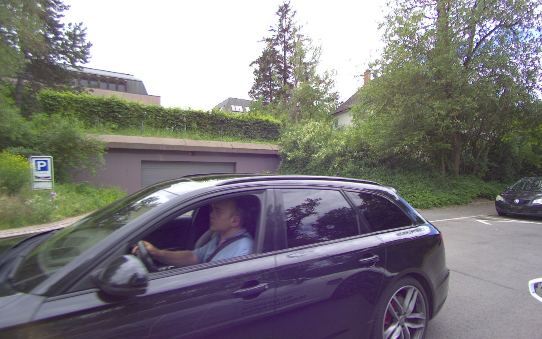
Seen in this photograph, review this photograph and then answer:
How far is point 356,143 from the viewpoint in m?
15.1

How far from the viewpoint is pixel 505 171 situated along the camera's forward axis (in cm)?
1550

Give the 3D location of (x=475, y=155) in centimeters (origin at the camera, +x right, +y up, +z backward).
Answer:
(1074, 81, -1472)

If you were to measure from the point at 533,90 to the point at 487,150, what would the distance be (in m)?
3.91

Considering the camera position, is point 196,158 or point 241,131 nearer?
point 196,158

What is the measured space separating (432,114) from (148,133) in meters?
15.1

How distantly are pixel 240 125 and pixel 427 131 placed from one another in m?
11.9

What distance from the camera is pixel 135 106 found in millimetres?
16301

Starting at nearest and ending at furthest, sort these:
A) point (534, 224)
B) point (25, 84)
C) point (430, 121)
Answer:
point (534, 224), point (430, 121), point (25, 84)

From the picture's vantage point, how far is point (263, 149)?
18.7m

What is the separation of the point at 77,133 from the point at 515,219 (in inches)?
632

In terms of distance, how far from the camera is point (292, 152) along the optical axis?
1619 centimetres

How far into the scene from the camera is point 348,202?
7.27ft

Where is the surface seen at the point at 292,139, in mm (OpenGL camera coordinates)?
(1208, 1943, -17806)

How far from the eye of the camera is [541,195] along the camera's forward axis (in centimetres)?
935

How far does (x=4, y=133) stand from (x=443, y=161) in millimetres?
19017

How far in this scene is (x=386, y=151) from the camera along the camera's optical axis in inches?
518

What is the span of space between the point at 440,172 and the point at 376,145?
3754 mm

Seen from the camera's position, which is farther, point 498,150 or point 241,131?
point 241,131

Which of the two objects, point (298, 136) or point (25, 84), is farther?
point (25, 84)

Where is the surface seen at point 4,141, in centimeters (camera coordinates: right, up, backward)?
(-1012, 110, -1048)

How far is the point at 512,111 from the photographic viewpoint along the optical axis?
592 inches

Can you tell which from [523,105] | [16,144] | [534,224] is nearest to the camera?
[534,224]
